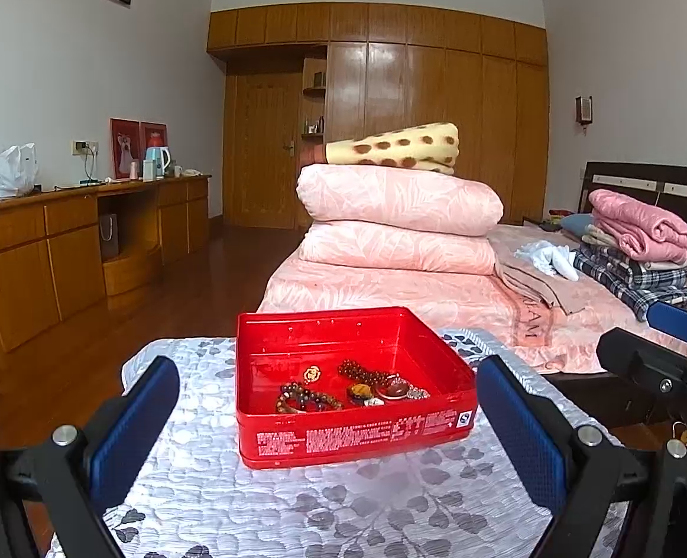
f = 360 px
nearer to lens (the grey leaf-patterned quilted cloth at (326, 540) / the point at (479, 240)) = the grey leaf-patterned quilted cloth at (326, 540)
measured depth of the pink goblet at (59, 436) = pink goblet not found
